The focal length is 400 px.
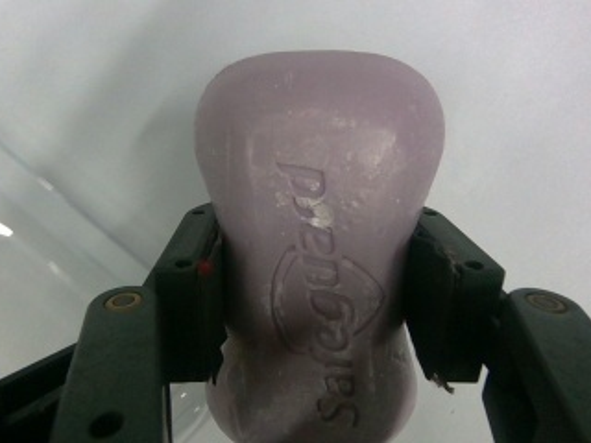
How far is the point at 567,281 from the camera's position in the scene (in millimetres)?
144

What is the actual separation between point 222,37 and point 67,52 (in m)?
0.049

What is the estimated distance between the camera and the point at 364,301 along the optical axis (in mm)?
80

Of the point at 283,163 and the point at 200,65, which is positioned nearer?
the point at 283,163

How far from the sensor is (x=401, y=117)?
7.5 cm

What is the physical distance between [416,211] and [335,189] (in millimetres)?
20

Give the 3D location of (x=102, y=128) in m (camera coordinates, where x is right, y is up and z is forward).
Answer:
(-0.063, 0.030, 0.126)

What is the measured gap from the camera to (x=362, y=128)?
0.073 meters

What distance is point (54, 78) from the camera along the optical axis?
0.122 metres

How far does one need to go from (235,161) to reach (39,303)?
108mm

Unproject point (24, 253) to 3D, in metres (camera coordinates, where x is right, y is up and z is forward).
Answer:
(-0.093, -0.011, 0.132)

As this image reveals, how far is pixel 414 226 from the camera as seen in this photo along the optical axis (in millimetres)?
85

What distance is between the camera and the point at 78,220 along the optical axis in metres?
0.131

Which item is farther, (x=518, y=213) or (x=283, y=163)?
(x=518, y=213)

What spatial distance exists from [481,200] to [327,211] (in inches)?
3.33

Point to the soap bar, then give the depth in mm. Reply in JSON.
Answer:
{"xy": [320, 222], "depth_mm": 76}

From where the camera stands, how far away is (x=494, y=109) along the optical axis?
133 millimetres
